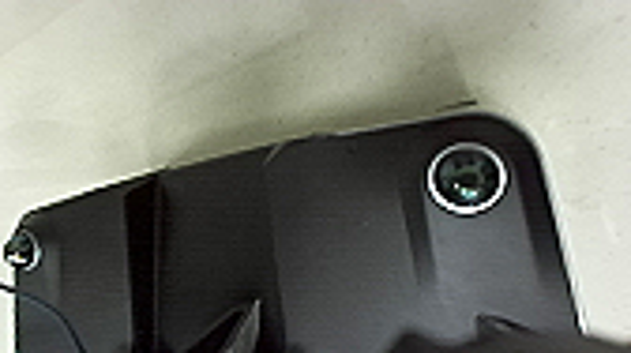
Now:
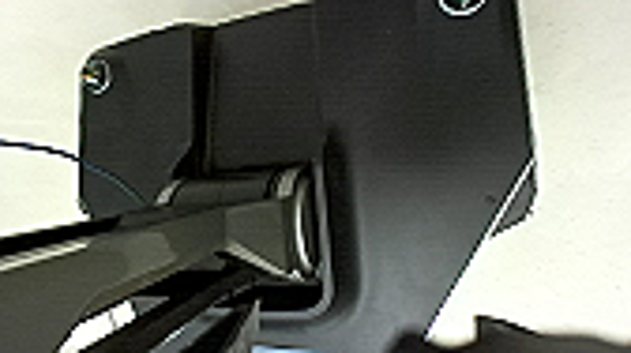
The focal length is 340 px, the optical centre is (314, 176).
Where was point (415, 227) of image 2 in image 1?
out of view
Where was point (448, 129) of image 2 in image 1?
out of view
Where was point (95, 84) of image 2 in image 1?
[23, 263]
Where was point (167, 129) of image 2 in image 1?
[103, 327]
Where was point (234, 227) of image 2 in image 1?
out of view
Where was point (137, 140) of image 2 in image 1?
[72, 336]
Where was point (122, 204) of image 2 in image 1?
out of view
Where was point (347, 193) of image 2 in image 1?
out of view
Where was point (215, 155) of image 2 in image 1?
out of view
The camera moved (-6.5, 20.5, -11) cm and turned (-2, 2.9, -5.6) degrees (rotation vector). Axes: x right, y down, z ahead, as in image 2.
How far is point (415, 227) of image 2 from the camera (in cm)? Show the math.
Same point in image 1: out of view, so can't triangulate
Depth ≈ 37.5 cm
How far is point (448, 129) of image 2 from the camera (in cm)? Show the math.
Same point in image 1: out of view, so can't triangulate
Depth ≈ 37.7 cm
